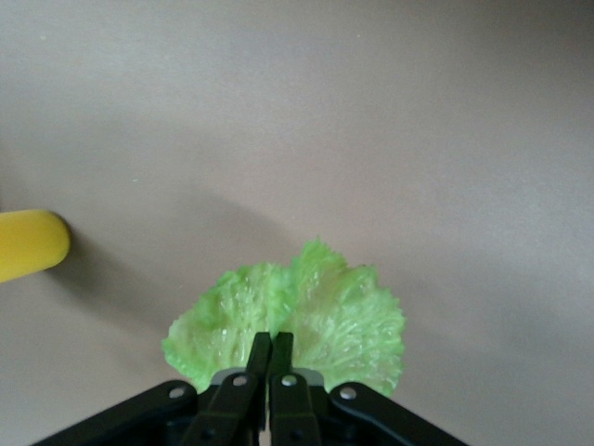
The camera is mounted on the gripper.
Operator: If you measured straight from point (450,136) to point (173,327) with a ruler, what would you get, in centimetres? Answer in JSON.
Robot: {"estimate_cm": 21.1}
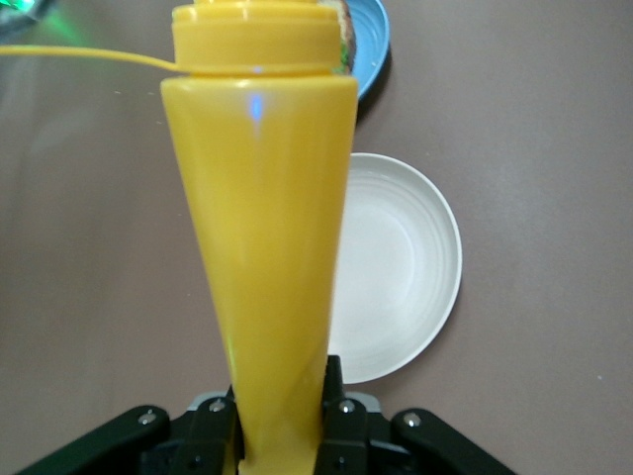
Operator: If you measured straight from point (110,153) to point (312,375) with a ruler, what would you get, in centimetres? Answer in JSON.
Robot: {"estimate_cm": 55.2}
